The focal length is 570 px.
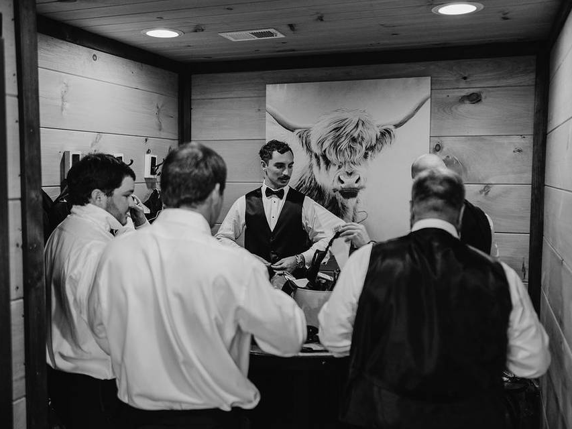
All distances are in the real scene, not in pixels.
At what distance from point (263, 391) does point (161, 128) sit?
254 centimetres

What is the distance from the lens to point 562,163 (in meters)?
2.75

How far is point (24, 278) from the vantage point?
7.33 feet

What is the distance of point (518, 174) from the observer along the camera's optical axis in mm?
3947

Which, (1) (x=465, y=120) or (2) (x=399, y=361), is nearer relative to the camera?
(2) (x=399, y=361)

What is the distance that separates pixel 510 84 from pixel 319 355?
8.43ft

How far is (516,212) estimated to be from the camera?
396cm

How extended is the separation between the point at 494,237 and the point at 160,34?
8.30 ft

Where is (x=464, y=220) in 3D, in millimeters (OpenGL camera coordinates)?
(927, -33, -3004)

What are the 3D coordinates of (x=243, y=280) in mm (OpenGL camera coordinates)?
(-127, -199, -1727)

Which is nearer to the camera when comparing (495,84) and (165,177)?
(165,177)

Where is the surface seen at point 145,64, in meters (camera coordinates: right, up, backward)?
(-1.02, 1.09, -4.17)

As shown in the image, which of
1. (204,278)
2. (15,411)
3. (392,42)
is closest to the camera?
(204,278)

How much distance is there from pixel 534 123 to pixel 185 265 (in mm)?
2994

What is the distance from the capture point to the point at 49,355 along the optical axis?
251 centimetres

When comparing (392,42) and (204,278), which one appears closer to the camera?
(204,278)

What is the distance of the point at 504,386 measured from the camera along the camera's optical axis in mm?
3112

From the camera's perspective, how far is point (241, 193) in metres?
4.64

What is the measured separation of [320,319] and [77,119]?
7.28 feet

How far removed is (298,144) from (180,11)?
1583 mm

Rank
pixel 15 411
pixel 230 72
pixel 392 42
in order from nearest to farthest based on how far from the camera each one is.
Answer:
pixel 15 411 < pixel 392 42 < pixel 230 72

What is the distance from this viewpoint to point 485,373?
1.78 meters

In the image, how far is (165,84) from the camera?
444 cm
